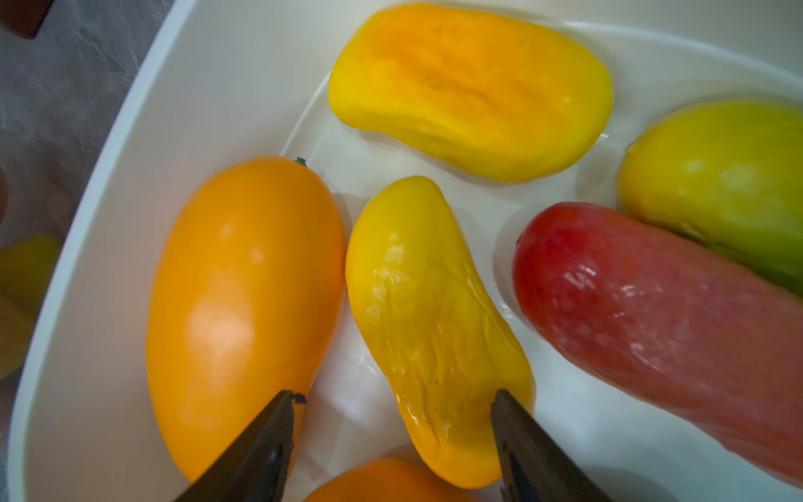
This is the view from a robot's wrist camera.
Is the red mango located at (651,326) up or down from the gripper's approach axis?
up

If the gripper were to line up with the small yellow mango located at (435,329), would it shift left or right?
right

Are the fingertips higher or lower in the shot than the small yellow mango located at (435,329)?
Lower

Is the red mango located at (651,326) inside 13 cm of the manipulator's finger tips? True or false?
True

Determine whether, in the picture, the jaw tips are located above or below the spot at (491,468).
Above

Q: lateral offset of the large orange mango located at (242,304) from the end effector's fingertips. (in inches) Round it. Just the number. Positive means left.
2

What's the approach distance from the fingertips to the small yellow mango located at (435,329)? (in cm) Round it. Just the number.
2

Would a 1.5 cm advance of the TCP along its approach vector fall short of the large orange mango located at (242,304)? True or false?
True

